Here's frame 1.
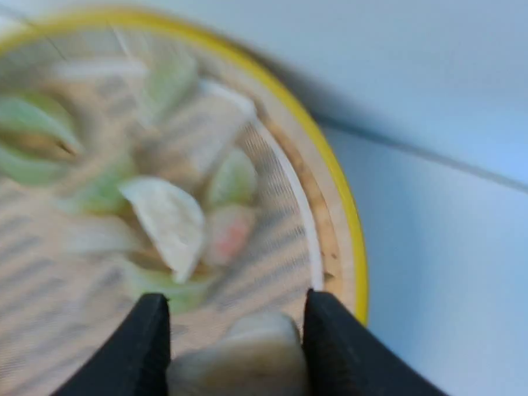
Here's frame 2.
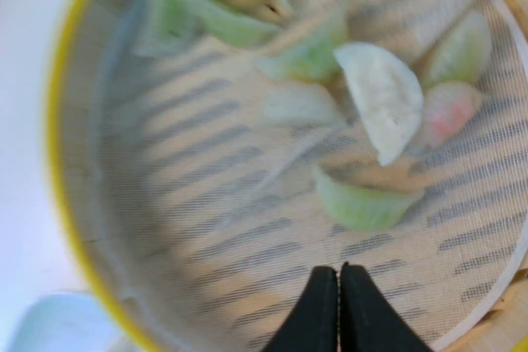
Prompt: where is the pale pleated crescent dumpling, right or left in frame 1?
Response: Left.

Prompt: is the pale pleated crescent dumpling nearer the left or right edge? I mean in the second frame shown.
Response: Right.

